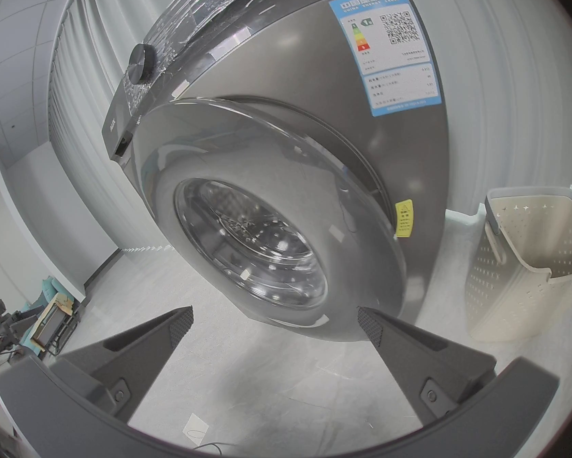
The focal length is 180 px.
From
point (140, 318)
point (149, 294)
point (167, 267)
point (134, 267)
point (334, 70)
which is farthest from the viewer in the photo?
point (134, 267)

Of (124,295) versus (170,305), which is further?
(124,295)

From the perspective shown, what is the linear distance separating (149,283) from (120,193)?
3.340 ft

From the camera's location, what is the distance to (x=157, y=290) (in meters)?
1.173

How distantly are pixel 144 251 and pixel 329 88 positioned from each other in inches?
112.94

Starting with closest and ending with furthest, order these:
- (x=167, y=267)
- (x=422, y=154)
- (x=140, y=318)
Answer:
(x=422, y=154) < (x=140, y=318) < (x=167, y=267)

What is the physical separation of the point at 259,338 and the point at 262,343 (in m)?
0.028

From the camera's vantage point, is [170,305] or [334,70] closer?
[334,70]

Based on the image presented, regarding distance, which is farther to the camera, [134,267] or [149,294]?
[134,267]

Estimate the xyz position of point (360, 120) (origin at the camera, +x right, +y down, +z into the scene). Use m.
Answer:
(0.071, -0.099, 0.142)

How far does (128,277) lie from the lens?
5.279 feet

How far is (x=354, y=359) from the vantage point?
18.21 inches

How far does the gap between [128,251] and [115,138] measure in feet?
11.357

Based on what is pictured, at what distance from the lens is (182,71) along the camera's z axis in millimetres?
140

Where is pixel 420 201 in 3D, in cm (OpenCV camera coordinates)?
(15.1, -2.8, 17.1)

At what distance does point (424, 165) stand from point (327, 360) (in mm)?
589

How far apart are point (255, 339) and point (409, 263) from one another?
0.628 m

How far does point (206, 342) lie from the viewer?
2.254ft

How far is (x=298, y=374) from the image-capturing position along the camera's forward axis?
48.3 centimetres

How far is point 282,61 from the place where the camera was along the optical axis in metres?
0.122

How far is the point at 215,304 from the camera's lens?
860mm

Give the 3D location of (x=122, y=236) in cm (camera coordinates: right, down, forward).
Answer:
(-266.5, 15.3, 220.5)

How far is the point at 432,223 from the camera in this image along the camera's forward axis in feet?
0.598
